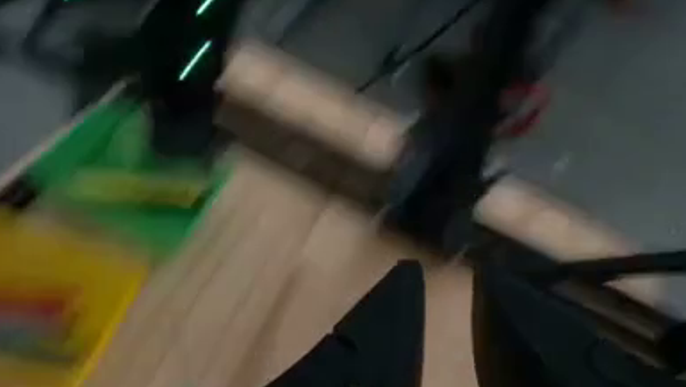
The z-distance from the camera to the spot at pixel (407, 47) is 100 in.
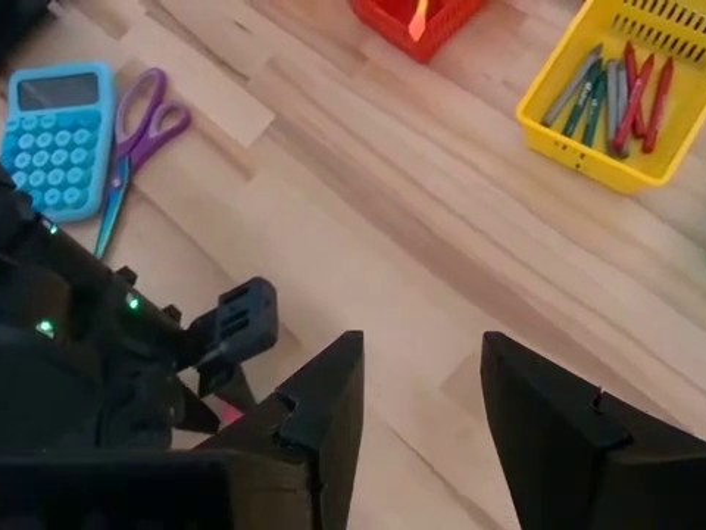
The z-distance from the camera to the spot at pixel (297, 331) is 15 in.
